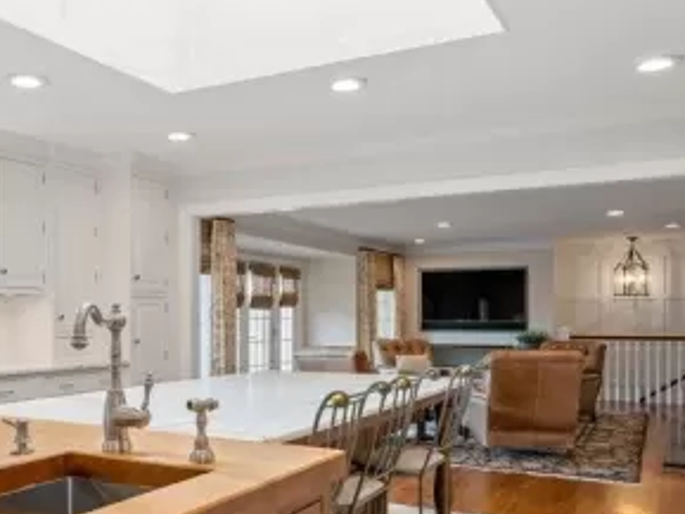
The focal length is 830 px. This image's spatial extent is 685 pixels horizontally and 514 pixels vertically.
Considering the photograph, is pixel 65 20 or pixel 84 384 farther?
pixel 84 384

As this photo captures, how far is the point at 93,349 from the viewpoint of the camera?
5170mm

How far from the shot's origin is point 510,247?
43.5 feet

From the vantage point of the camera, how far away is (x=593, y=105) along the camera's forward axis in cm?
459

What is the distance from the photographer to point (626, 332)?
491 inches

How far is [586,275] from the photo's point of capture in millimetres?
12769

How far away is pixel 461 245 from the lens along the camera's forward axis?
12963 mm

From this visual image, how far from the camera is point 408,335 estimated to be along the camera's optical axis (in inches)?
537

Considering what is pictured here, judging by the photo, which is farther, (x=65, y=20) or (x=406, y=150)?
(x=406, y=150)

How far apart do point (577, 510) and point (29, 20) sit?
4106 mm

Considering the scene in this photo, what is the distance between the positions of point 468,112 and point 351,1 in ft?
4.21

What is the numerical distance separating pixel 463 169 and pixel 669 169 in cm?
107

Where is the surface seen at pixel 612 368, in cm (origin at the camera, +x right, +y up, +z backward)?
(329, -144, -1118)

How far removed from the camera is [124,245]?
215 inches

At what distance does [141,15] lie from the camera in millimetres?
3637

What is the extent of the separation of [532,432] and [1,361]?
440 cm

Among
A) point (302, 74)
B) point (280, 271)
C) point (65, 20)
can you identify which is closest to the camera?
point (65, 20)

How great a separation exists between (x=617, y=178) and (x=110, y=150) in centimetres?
298

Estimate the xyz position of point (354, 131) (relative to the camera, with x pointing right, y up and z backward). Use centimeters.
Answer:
(4, 72, -497)

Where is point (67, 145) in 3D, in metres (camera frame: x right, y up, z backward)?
(-1.73, 0.70, -5.03)

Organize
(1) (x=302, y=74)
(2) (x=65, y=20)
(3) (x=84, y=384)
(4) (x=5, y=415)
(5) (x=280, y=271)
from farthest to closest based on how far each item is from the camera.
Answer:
(5) (x=280, y=271), (3) (x=84, y=384), (1) (x=302, y=74), (2) (x=65, y=20), (4) (x=5, y=415)

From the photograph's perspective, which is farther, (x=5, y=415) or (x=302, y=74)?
(x=302, y=74)

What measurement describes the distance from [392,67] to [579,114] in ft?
4.74
